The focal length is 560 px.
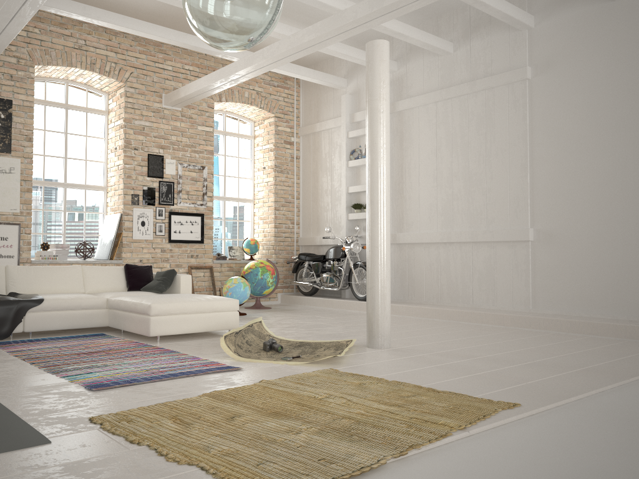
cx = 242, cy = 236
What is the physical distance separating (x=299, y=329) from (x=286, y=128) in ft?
17.5

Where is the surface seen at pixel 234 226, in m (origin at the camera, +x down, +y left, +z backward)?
(-0.20, 0.16, -11.19)

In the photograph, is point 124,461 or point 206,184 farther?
point 206,184

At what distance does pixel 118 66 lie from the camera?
9023 millimetres

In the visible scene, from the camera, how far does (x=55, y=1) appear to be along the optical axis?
23.5ft

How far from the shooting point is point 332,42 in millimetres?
6703

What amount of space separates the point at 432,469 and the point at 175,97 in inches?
306

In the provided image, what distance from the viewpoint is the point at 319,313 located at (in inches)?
356

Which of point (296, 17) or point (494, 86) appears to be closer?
point (494, 86)

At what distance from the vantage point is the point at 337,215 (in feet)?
34.6

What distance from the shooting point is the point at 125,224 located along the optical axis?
903 centimetres

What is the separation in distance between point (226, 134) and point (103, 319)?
563cm

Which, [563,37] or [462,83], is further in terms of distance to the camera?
[462,83]

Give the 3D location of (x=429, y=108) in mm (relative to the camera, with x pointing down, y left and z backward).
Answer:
(-2072, -3013, -8971)

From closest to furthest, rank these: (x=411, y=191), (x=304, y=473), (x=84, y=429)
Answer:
(x=304, y=473) → (x=84, y=429) → (x=411, y=191)

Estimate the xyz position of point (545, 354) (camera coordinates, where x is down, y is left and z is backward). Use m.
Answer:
(1.11, -2.85, -5.24)

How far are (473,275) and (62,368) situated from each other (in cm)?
623

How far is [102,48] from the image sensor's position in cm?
888

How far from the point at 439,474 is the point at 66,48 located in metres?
8.10

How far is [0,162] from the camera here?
25.9 ft

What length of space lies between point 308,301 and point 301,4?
16.7ft

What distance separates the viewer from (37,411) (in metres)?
3.20

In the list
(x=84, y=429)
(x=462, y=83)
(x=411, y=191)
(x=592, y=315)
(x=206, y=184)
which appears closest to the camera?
(x=84, y=429)
